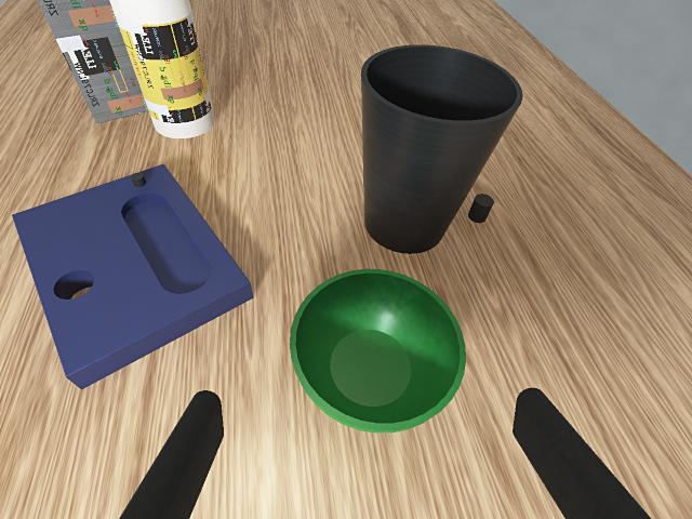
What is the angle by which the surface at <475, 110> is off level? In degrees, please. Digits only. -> 83
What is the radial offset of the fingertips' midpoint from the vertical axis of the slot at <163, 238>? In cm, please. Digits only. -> 17.1
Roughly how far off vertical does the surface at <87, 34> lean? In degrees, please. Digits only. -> 0
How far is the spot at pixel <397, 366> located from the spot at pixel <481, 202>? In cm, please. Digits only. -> 14.3
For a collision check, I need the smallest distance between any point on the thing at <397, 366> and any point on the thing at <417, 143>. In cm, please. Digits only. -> 4.2
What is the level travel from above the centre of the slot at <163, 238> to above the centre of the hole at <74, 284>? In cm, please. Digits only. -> 5.4
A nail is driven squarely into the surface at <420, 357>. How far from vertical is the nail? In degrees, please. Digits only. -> 43
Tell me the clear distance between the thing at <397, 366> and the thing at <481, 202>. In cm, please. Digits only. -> 10.6
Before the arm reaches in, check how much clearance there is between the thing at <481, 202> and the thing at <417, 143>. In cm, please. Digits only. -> 2.0
